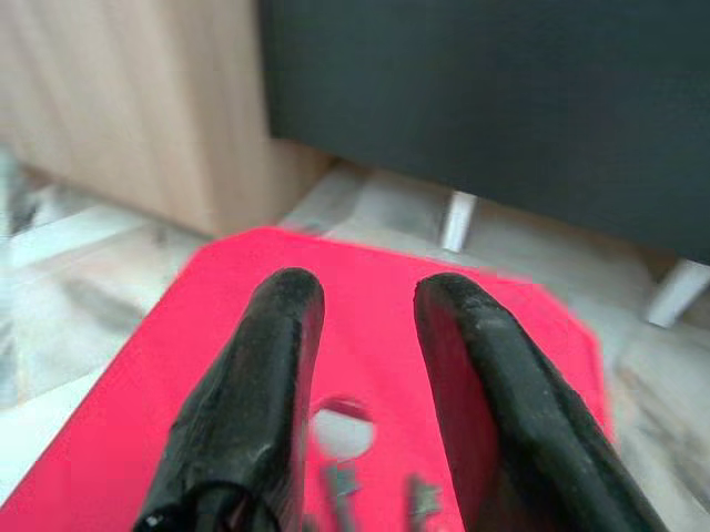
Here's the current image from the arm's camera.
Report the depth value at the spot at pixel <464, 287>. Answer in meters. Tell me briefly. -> The depth of the spot at pixel <464, 287> is 0.083 meters.
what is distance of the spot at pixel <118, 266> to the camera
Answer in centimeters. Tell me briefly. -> Looking through the camera, the spot at pixel <118, 266> is about 89.3 centimeters away.
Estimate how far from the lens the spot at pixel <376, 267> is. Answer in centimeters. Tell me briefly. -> The range from the camera to the spot at pixel <376, 267> is 30.4 centimeters.
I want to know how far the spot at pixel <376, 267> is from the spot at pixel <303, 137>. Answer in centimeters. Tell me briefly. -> Going straight from the spot at pixel <376, 267> to the spot at pixel <303, 137> covers 57.1 centimeters.
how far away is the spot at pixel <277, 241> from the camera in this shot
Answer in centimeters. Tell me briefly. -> In this image, the depth of the spot at pixel <277, 241> is roughly 32.3 centimeters.
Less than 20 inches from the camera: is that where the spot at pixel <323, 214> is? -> nope
